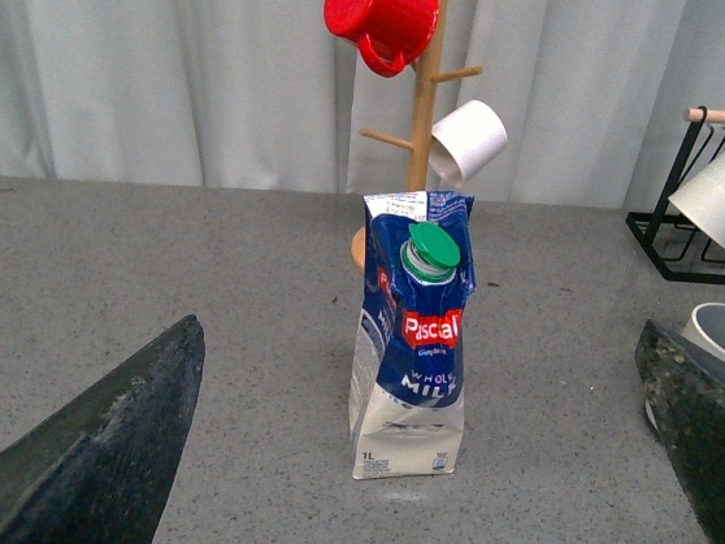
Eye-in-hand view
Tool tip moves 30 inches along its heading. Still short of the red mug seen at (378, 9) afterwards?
No.
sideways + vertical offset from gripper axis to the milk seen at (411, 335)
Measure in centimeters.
right: 1.2, down: 11.3
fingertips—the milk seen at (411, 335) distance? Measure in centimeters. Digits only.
17.4
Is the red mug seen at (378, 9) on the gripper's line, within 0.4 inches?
No.
